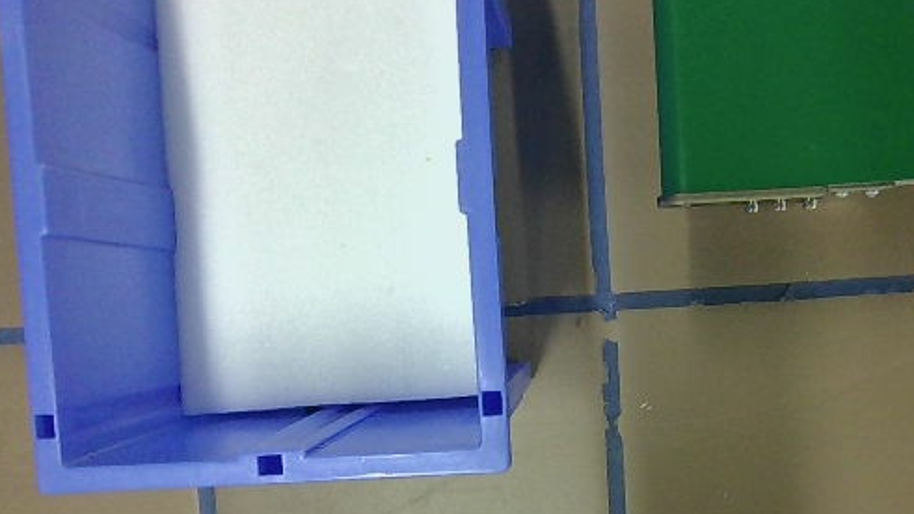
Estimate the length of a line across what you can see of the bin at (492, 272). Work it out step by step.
Physical span ≈ 19.9 cm
Edges: (16, 202), (493, 172)
Span in the image = √((493 - 16)² + (202 - 172)²) = 478 px
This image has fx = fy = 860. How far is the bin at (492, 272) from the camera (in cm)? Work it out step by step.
Depth = focal length · physical span / span in the image = 860 · 19.9 / 478 = 35.8 cm
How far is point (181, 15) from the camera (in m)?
0.45
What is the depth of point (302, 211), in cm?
45.5
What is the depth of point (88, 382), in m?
0.38
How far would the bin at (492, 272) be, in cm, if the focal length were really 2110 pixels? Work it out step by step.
Depth = focal length · physical span / span in the image = 2110 · 19.9 / 478 = 87.8 cm
